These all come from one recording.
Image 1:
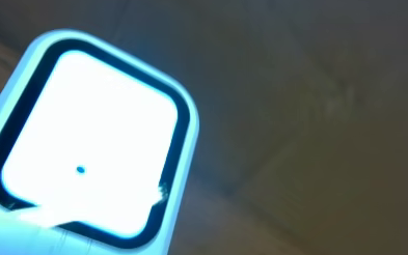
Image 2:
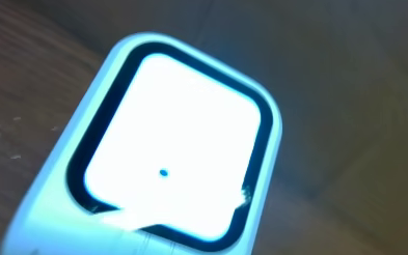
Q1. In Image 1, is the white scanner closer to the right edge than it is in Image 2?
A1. No

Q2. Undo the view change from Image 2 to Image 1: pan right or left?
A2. Left

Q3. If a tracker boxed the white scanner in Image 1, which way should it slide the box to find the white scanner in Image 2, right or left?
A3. Right

